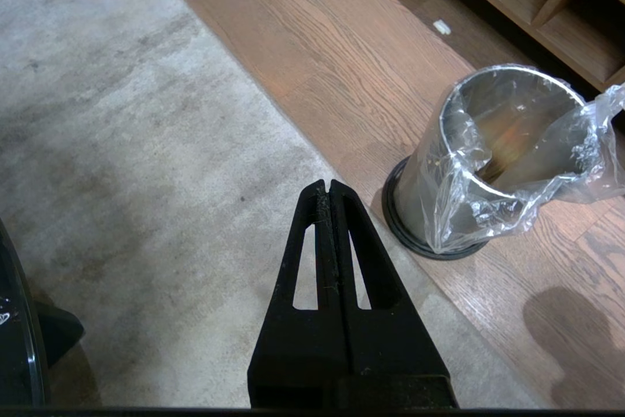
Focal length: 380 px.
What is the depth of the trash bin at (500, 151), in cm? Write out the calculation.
True span ≈ 39.9 cm
Edges: (382, 199), (622, 103)
Span in the image = √((622 − 382)² + (199 − 103)²) = 258 px
Depth = focal length × true span ÷ span in the image = 380 × 39.9 ÷ 258 = 58.8 cm
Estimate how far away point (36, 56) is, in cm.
93.5
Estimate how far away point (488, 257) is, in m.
0.749
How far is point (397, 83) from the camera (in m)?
0.893
